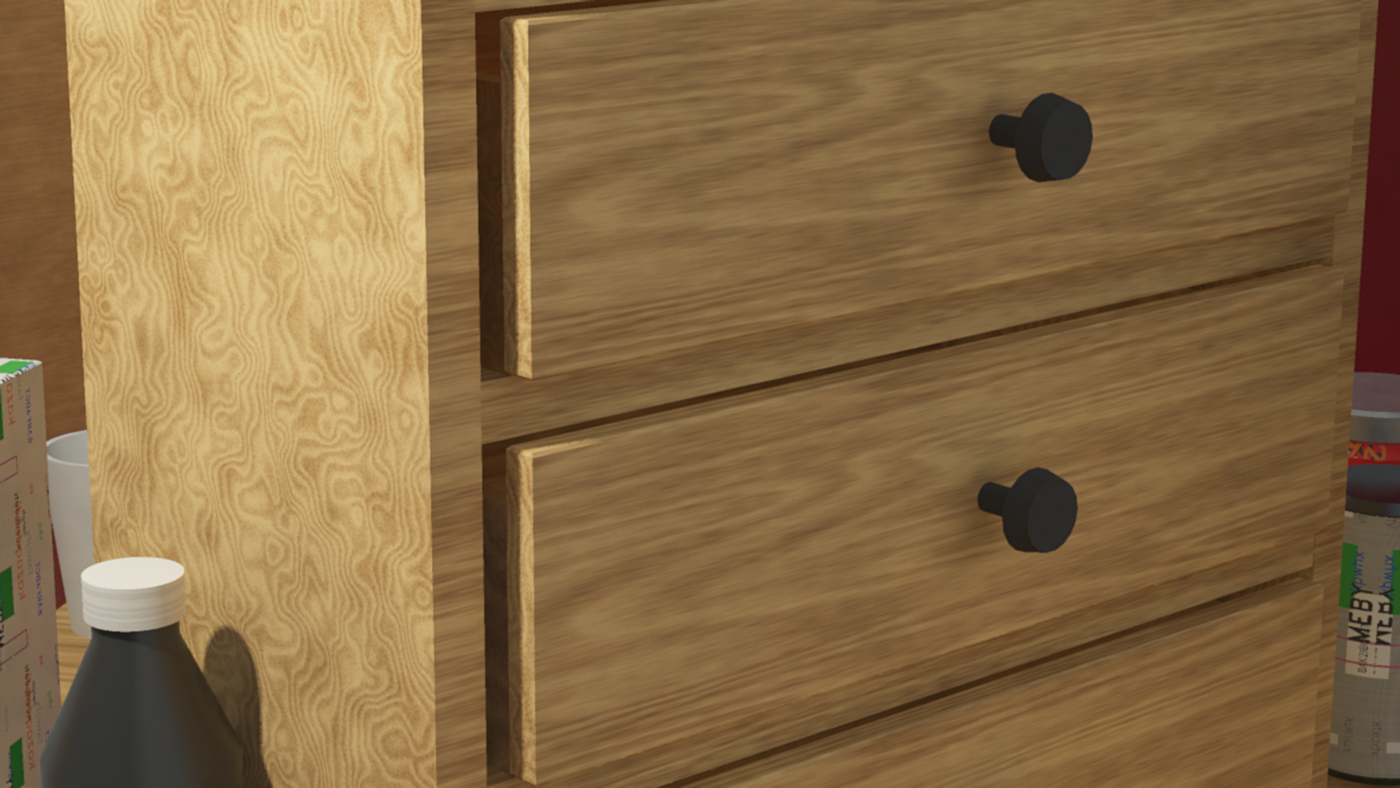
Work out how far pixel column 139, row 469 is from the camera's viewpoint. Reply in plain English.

The distance from the camera to pixel column 139, row 469 is 89.8 cm.

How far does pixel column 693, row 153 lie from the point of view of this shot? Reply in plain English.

The distance between the camera and pixel column 693, row 153 comes out to 80.4 cm.

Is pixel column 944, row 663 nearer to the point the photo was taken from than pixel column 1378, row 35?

Yes.

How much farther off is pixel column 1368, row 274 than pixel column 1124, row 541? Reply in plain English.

Depth-wise, pixel column 1368, row 274 exceeds pixel column 1124, row 541 by 59.5 cm.

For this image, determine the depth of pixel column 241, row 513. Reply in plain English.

The distance between the camera and pixel column 241, row 513 comes out to 85.6 cm.

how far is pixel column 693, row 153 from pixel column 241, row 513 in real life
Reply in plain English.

The distance from pixel column 241, row 513 to pixel column 693, row 153 is 18.0 cm.

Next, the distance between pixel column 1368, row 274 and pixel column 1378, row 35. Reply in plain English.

Pixel column 1368, row 274 and pixel column 1378, row 35 sit about 13.2 cm from each other.

